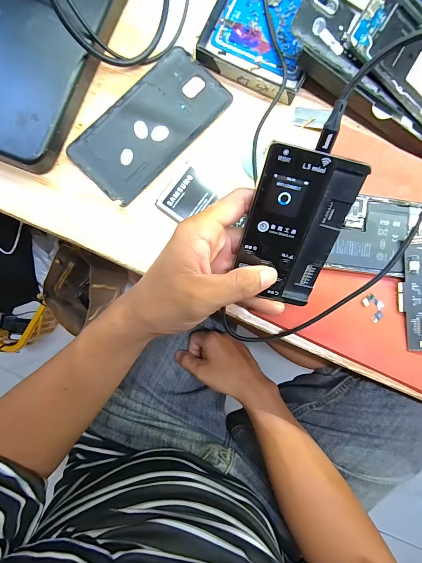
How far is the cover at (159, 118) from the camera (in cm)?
25.8
